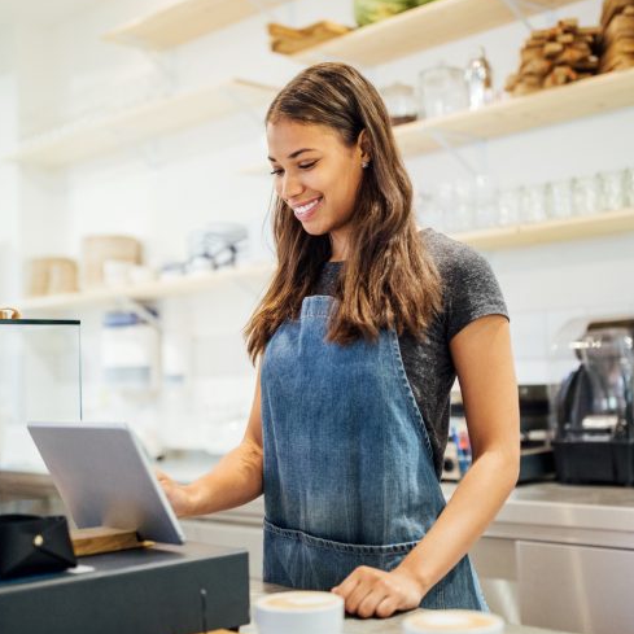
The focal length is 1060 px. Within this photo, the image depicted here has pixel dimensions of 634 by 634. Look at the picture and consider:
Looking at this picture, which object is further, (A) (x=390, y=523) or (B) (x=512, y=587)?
(B) (x=512, y=587)

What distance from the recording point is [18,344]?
4.90m

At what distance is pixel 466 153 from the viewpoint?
135 inches

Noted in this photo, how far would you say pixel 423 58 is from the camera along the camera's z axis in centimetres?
357

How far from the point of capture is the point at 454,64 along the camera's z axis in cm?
347

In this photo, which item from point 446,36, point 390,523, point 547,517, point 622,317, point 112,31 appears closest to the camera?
point 390,523

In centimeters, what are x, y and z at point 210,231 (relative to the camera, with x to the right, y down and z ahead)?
(-40, -32, 399)

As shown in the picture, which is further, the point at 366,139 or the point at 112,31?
the point at 112,31

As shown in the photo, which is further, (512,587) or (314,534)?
(512,587)

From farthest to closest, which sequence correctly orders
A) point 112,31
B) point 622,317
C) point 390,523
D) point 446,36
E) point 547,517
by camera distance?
point 112,31, point 446,36, point 622,317, point 547,517, point 390,523

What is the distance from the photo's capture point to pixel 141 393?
461 cm

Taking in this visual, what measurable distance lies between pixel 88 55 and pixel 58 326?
12.4 feet

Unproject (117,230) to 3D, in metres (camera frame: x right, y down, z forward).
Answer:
(-0.91, -0.40, 4.86)

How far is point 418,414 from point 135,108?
302cm

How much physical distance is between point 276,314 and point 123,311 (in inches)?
121

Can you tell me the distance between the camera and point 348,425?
1.56m

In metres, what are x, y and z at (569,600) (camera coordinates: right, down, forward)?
(0.57, 0.64, 2.38)

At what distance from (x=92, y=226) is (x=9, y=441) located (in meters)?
2.09

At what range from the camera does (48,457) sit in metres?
1.33

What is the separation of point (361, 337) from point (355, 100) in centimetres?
38

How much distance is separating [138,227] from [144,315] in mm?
462

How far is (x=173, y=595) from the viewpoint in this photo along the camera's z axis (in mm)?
1155

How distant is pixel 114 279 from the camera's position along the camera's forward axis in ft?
14.4
